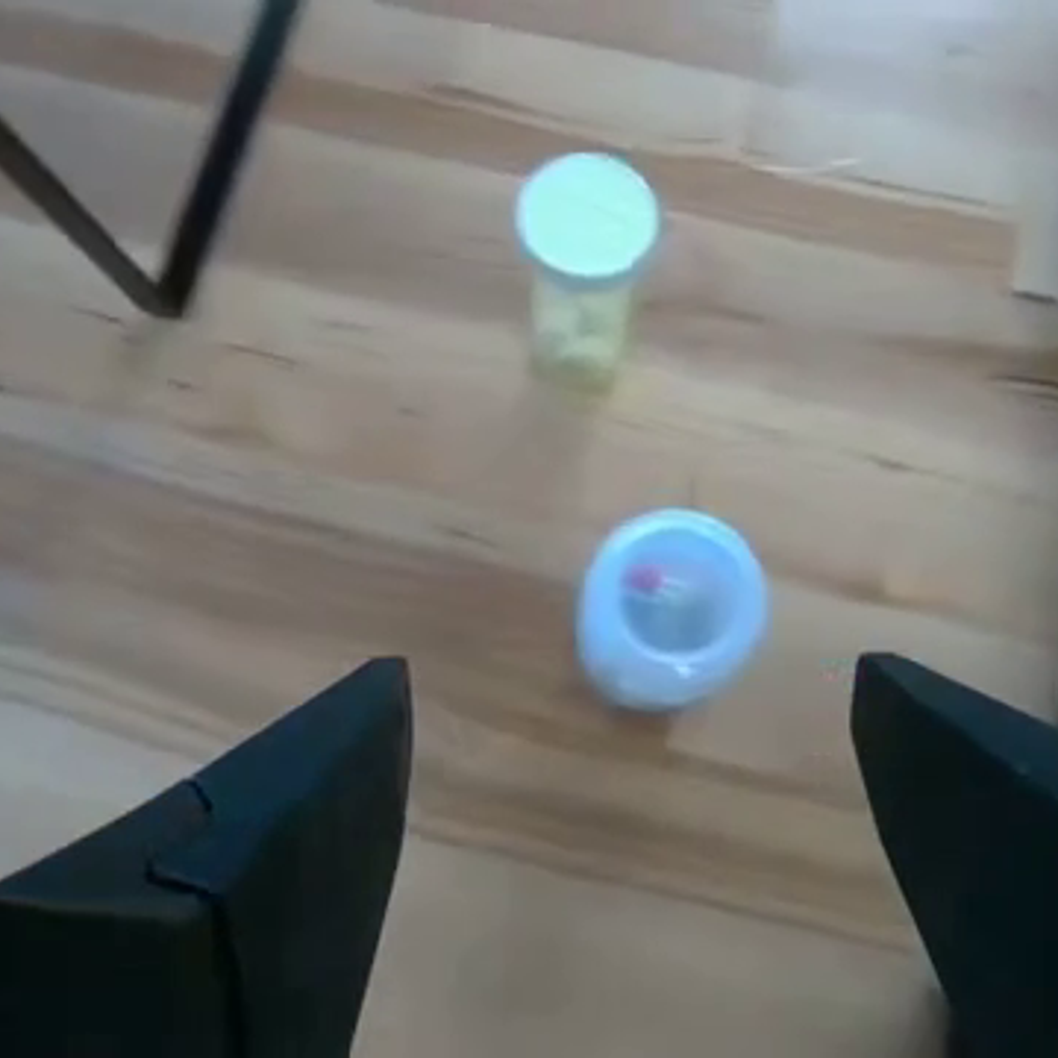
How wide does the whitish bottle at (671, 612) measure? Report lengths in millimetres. From the image, the width of the whitish bottle at (671, 612) is estimated at 32 millimeters.
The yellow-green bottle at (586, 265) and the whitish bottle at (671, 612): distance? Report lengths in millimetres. Going straight from the yellow-green bottle at (586, 265) to the whitish bottle at (671, 612) covers 67 millimeters.
